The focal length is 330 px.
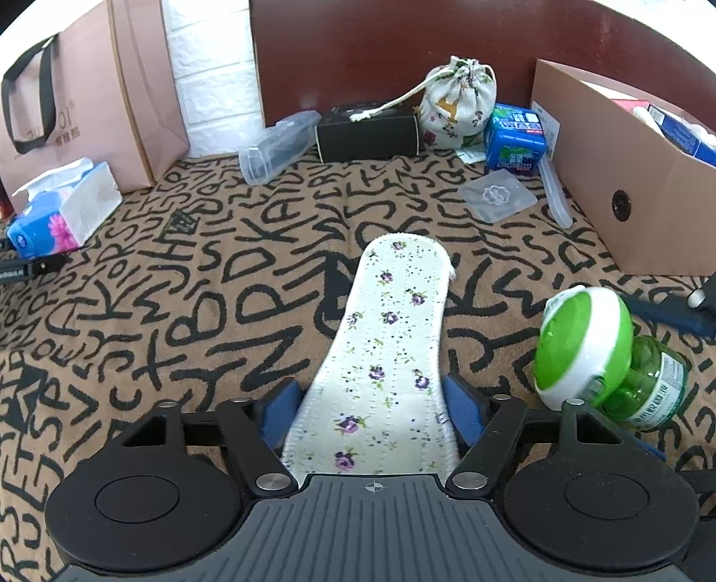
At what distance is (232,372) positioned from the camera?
16.8 cm

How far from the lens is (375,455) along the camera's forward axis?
0.125 meters

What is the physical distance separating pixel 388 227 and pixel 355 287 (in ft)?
0.221

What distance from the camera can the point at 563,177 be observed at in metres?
0.304

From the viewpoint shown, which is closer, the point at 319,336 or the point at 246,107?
the point at 319,336

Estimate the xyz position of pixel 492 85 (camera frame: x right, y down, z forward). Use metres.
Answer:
(0.123, -0.222, 0.269)

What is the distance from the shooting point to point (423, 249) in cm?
21.9

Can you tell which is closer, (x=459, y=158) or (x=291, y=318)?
(x=291, y=318)

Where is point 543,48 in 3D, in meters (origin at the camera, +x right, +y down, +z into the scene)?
(0.218, -0.324, 0.286)

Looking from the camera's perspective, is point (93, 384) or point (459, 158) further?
point (459, 158)

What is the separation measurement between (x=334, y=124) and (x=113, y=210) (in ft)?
0.912

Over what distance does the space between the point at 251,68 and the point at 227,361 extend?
37.6 centimetres

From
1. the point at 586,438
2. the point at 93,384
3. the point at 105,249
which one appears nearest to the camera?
the point at 586,438

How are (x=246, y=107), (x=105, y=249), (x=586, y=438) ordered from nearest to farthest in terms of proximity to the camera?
(x=586, y=438), (x=105, y=249), (x=246, y=107)

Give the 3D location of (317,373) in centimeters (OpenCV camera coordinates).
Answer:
(-2.6, 3.3, 15.8)

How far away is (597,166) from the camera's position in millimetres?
235

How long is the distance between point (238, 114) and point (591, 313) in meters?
0.458

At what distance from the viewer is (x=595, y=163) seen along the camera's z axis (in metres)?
0.236

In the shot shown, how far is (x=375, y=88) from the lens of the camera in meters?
0.349

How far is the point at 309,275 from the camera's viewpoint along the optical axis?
0.213 meters

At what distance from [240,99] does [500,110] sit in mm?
325

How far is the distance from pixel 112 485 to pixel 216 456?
0.284 feet

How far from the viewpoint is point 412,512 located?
0.172 feet
